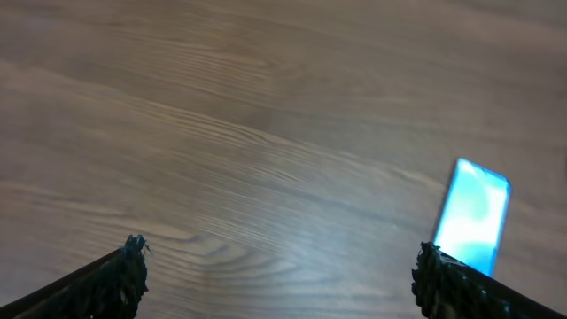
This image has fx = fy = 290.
How far does the hand have to reach forward to get level with the phone at 473,215? [mm] Roughly is fine. Digits only.
237
what sideways move puts the gripper in line with the phone at 473,215? [mm] Roughly is fine. Digits only. Count right as positive.
251
